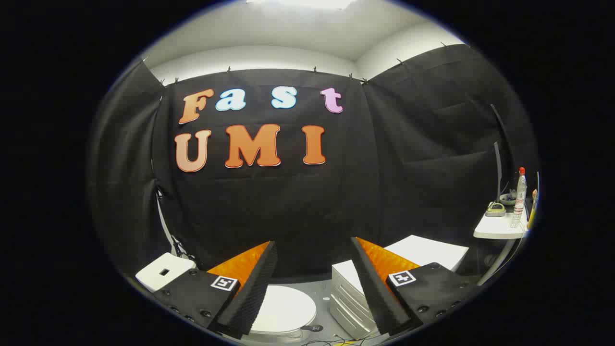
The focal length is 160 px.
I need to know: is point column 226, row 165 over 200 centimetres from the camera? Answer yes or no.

No.

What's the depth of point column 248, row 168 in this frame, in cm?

101.7 centimetres.

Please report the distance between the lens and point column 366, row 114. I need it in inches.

48.7 inches.

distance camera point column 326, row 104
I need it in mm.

1129 millimetres.

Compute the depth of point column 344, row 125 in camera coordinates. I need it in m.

1.182 metres.

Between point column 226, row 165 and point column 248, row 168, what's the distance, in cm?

16.8 centimetres.

